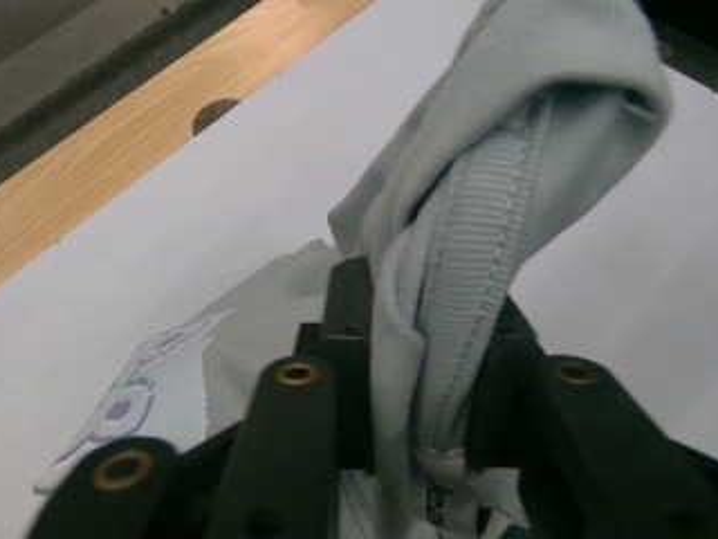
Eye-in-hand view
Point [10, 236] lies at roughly 34.7 cm from the camera.
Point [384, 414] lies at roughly 8.1 cm from the camera.
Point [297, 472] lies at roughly 5.5 cm from the camera.
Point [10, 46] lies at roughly 124.0 cm from the camera.
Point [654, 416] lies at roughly 25.7 cm from the camera.
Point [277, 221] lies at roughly 31.8 cm from the camera.
